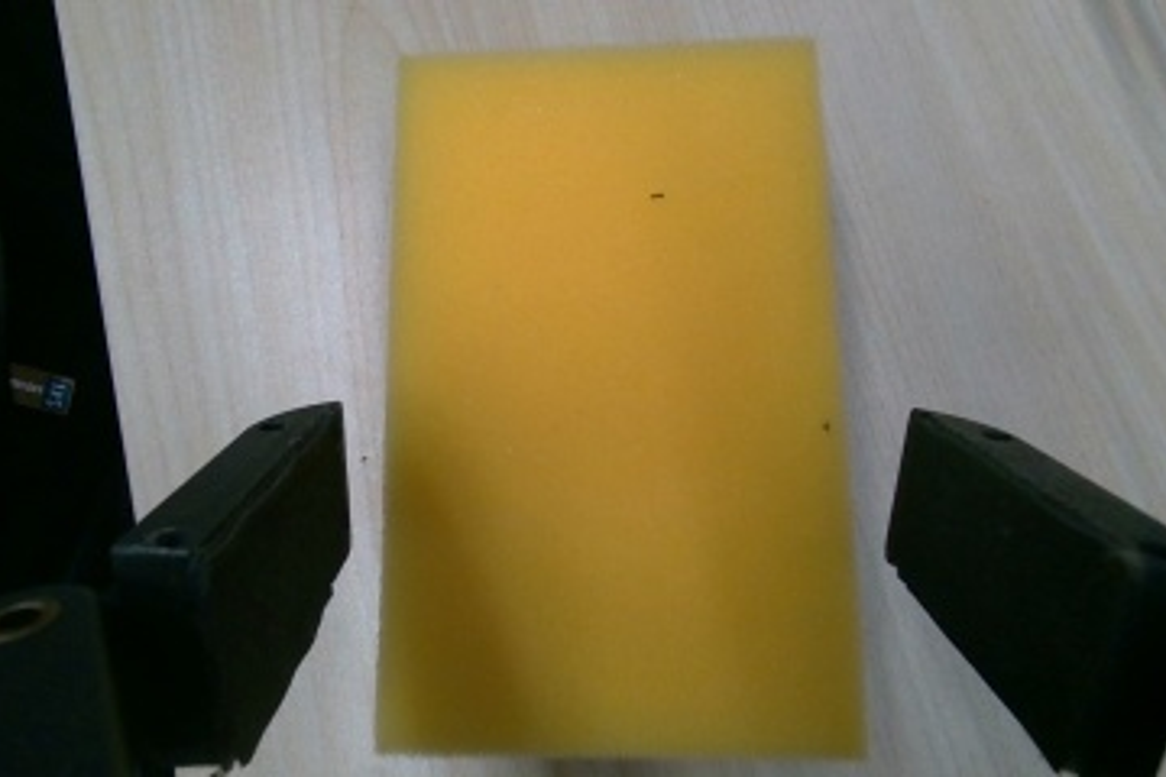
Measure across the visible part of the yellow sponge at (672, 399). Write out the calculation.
Real size ~ 6.8 cm
Opposite edges: (390, 399), (837, 399)
Size in pixels = 837 - 390 = 447 px
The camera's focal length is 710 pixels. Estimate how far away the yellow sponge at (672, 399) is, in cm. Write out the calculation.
Depth = focal length * real size / size in pixels = 710 * 6.8 / 447 = 10.8 cm
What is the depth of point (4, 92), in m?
0.271
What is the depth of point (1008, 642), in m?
0.073
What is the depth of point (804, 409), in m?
0.104
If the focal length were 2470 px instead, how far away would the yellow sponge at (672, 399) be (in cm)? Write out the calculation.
Depth = focal length * real size / size in pixels = 2470 * 6.8 / 447 = 37.6 cm
